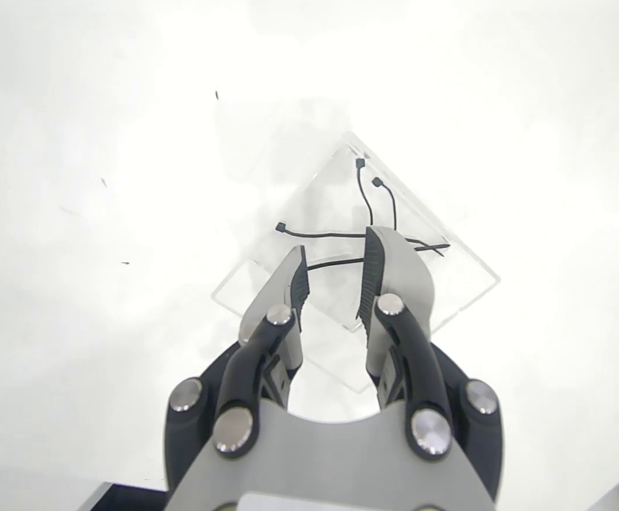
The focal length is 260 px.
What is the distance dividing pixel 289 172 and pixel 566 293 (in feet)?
0.607

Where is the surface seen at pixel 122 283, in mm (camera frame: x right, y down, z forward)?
(-112, 16, 173)

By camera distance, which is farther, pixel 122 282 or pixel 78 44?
pixel 122 282

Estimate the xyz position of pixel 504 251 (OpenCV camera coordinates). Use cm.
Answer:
(11.6, -0.3, 14.2)

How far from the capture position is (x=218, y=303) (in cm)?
17.4

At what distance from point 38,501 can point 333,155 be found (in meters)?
0.663

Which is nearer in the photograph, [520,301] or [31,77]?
[31,77]

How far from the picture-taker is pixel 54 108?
5.28 inches

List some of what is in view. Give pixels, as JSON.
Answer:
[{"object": "clear square tray", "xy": [469, 290]}]

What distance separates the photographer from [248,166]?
0.446 ft

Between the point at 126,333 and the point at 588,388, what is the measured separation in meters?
0.333

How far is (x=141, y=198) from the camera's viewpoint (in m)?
0.149

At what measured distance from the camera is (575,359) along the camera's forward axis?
6.70 inches

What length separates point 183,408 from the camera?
0.230 ft

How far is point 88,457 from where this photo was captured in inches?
9.81

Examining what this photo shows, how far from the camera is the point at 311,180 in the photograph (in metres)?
0.136

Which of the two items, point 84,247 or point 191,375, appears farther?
point 191,375

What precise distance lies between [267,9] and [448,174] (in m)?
0.111
